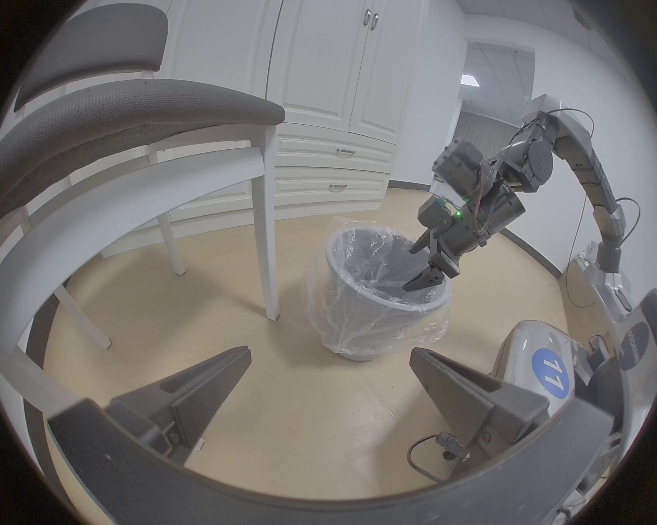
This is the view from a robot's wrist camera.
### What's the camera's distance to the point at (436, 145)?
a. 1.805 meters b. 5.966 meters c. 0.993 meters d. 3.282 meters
a.

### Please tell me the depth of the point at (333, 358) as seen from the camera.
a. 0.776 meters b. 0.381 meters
b.

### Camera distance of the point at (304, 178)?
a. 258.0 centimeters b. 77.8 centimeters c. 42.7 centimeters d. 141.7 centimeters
b.

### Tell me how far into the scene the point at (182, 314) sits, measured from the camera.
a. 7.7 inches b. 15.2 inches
b.

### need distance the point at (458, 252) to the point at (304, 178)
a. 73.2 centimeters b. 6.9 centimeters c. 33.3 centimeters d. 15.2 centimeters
a.

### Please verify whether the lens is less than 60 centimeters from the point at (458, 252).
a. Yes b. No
a.

